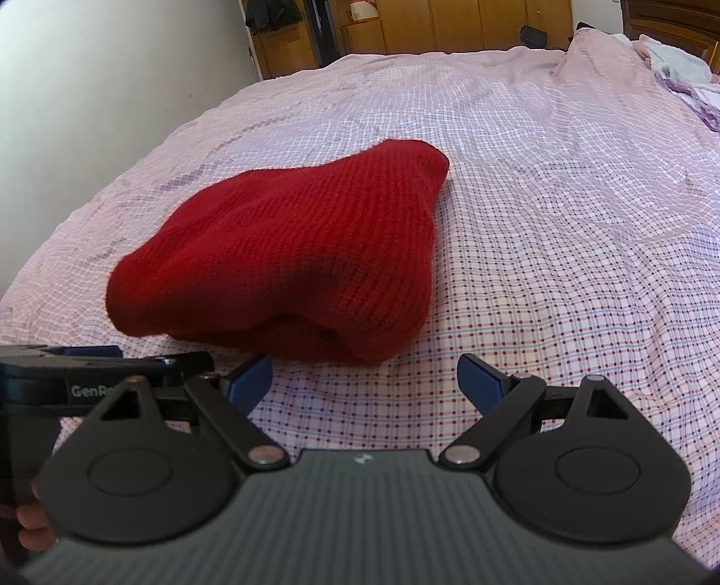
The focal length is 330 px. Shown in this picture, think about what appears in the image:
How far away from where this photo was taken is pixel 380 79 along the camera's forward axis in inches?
32.44

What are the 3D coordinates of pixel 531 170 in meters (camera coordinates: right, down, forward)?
(0.175, -0.119, 0.308)

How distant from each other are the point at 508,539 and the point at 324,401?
14.3 cm

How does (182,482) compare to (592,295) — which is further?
(592,295)

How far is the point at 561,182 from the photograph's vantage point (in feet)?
0.931

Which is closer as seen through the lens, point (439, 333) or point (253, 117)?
point (439, 333)

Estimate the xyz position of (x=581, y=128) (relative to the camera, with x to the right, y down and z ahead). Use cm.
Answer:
(29.4, -21.0, 35.1)

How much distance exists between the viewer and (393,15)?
206.5 cm

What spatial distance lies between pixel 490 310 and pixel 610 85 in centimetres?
73.8

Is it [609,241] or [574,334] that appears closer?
[574,334]

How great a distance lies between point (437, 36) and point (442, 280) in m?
2.781

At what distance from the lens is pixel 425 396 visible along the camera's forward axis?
0.161 m

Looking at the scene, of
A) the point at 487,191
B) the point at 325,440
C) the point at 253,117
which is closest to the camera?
the point at 325,440

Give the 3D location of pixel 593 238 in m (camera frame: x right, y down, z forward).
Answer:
(0.177, -0.035, 0.215)

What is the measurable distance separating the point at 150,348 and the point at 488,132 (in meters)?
0.450

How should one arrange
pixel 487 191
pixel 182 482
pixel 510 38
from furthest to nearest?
pixel 510 38 > pixel 487 191 > pixel 182 482

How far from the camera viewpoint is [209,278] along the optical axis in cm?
14.6

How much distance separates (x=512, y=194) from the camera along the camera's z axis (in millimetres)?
280

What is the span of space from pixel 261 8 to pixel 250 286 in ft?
10.746

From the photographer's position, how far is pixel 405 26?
210.8 centimetres

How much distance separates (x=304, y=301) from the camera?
149mm

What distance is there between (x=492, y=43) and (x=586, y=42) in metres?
1.565

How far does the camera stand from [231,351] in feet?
0.576
